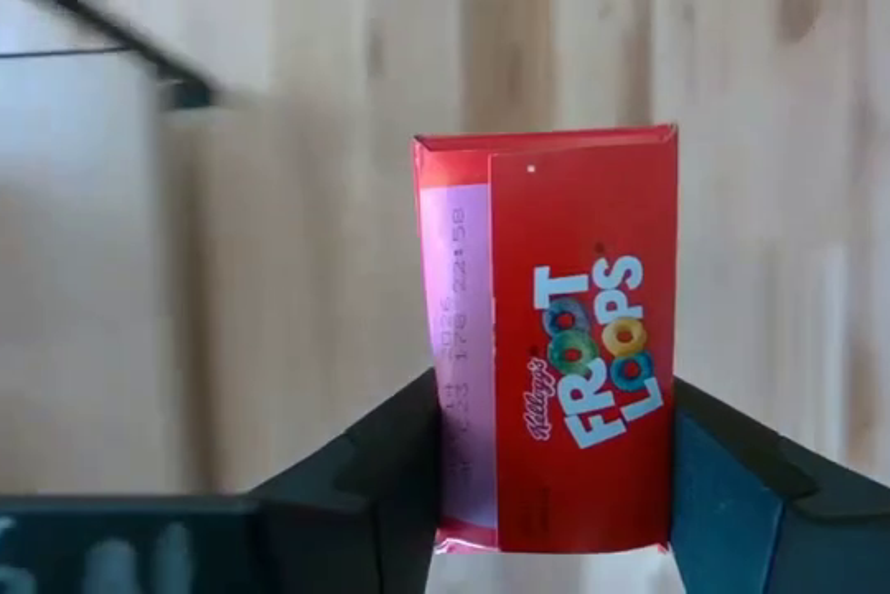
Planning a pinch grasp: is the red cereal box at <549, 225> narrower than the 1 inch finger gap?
no
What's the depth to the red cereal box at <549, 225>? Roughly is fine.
3 inches from the camera.
